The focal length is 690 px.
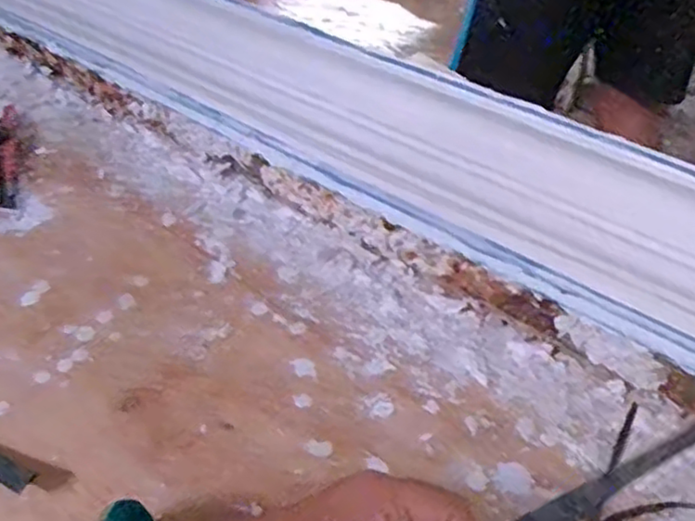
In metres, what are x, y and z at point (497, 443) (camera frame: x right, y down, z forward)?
(0.096, 0.118, 0.450)

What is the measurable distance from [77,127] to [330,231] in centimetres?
30.5

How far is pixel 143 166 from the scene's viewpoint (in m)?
0.647

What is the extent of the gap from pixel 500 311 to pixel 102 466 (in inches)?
11.84

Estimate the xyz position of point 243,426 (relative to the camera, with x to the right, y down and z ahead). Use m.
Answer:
(-0.069, 0.111, 0.454)

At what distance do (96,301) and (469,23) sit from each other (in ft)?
2.862

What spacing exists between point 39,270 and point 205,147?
188 millimetres

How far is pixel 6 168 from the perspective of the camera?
25.02 inches

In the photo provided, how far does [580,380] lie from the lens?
0.486 metres

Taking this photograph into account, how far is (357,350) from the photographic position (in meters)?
0.501

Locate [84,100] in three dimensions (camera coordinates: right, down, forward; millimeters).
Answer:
(-276, -169, 718)

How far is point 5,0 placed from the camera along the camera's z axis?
850 millimetres

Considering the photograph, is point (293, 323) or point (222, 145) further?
point (222, 145)

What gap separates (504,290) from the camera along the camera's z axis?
1.673 feet

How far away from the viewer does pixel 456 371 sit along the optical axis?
0.492 m

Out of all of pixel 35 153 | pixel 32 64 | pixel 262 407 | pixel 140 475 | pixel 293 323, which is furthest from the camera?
pixel 32 64

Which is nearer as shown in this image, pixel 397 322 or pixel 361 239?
pixel 397 322

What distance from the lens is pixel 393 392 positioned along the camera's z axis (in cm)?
47.8

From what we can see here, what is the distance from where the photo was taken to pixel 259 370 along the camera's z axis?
1.581ft

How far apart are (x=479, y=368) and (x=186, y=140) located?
0.349 meters

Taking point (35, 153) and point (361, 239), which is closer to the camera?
point (361, 239)

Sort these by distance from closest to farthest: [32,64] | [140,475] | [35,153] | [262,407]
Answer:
[140,475] < [262,407] < [35,153] < [32,64]

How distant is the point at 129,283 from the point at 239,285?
3.45 inches
